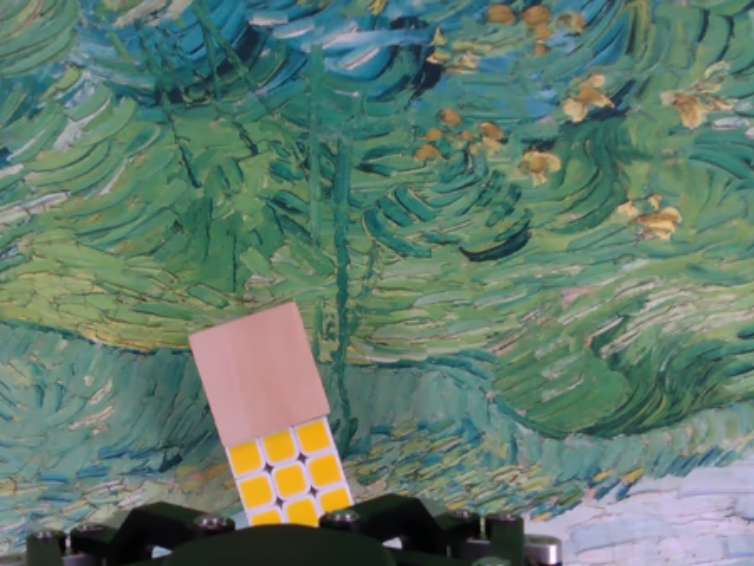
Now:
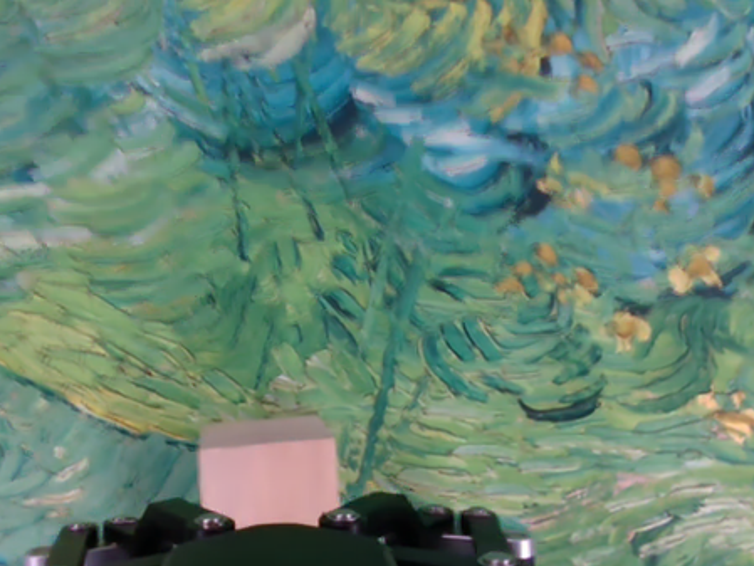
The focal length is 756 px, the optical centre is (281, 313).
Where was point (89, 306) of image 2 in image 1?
[80, 255]
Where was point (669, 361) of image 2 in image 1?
[583, 183]
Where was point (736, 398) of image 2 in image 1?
[653, 201]
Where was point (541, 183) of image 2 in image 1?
[431, 57]
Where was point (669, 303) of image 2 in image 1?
[570, 133]
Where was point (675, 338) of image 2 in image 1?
[584, 161]
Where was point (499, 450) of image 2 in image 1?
[453, 295]
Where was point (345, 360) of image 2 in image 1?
[302, 250]
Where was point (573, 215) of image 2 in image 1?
[465, 78]
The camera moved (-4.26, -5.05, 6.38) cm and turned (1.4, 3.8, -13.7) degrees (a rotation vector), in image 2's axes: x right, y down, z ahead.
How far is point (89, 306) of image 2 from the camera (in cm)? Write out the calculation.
Match in image 1: (80, 255)
Lens distortion: small
With the camera's turn undone = (80, 255) rotated by (-1.4, -3.8, 13.7) degrees = (44, 220)
Shift in y = 220 - 306 = -86 px
Pixels from centre = 220 - 313 = -93 px
Depth = (focal length * move down - pixels from centre * move ahead) / shift = (756 * (-5.05) - (-93) * 6.38) / (-86) = (-3817.8 - (-593.34)) / (-86) = -3224.46 / (-86) = 37.5 cm
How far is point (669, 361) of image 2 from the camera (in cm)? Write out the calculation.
Match in image 1: (583, 183)
Lens distortion: small
With the camera's turn undone = (583, 183) rotated by (-1.4, -3.8, 13.7) degrees = (545, 272)
Shift in x = 545 - 669 = -124 px
Pixels from centre = 545 - 281 = 264 px
Depth = (focal length * move right - pixels from centre * move ahead) / shift = (756 * (-4.26) - 264 * 6.38) / (-124) = (-3220.56 - 1684.32) / (-124) = -4904.88 / (-124) = 39.6 cm
